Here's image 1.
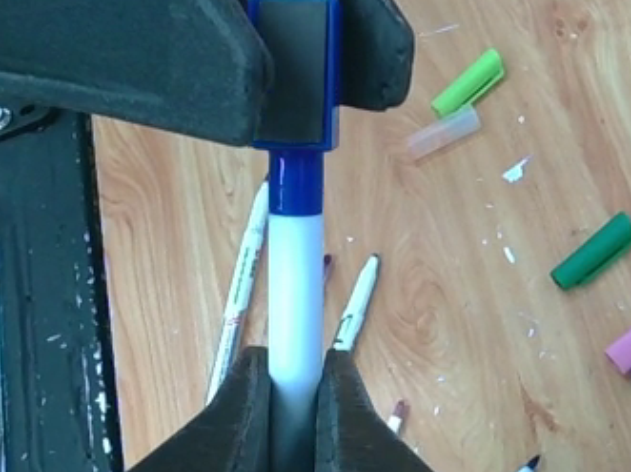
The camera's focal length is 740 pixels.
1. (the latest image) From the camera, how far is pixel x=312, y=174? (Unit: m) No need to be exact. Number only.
0.12
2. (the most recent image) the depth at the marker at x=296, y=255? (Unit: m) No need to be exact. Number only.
0.12
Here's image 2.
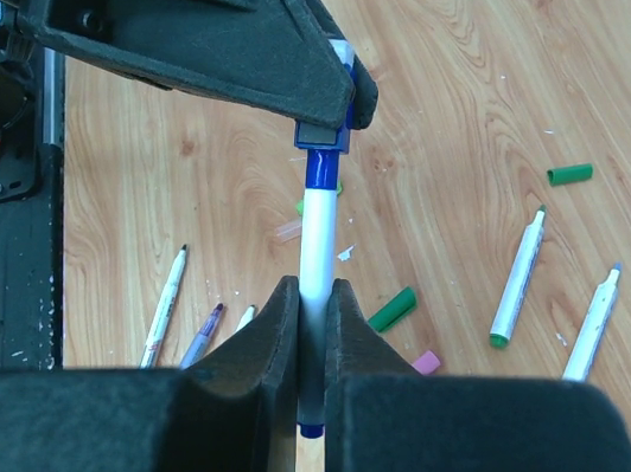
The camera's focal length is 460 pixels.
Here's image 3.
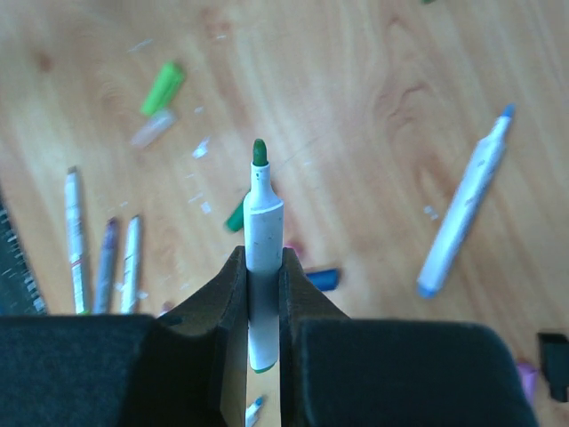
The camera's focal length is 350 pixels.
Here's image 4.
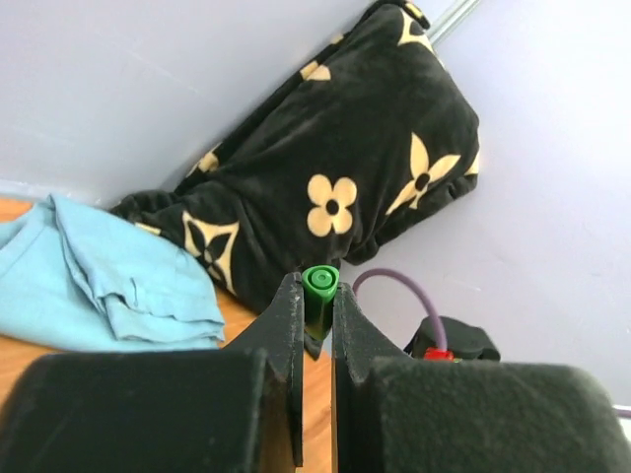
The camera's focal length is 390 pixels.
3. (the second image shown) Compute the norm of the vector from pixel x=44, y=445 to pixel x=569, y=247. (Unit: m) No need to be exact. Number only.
0.35
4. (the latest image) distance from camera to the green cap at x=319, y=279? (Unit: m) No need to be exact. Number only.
0.14
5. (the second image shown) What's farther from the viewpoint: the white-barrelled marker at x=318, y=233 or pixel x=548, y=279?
pixel x=548, y=279
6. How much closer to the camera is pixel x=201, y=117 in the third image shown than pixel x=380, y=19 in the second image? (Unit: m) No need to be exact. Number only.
0.18
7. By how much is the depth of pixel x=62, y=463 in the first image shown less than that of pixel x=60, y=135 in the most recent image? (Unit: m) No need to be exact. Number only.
0.10
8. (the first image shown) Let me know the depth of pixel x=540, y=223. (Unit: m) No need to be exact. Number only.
0.34
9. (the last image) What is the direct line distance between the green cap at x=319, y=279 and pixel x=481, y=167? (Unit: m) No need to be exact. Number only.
0.75
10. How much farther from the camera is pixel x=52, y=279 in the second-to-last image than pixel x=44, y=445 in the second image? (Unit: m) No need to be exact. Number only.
0.29
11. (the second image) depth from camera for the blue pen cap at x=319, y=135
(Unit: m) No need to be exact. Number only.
0.12
